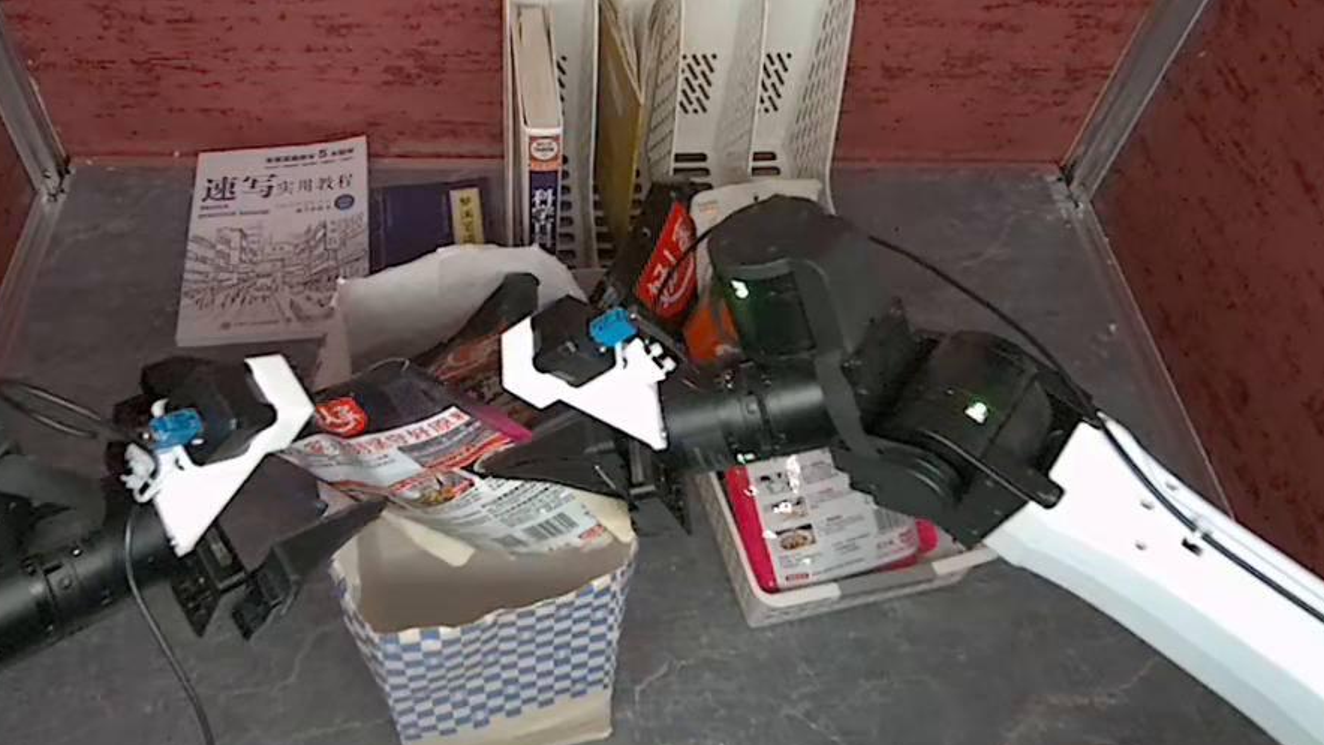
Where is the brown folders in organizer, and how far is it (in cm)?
(635, 77), 98.6 cm
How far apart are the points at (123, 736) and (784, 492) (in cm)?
55.4
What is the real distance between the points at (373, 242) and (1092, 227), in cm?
82.5
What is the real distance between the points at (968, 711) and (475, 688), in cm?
42.4
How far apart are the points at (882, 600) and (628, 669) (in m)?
0.222
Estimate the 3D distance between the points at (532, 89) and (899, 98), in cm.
47.7
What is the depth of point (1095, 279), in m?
1.185
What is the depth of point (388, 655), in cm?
63.1
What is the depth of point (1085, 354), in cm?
108.2
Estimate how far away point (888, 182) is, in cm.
123.4
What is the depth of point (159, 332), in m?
1.093
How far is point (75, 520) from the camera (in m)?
0.457
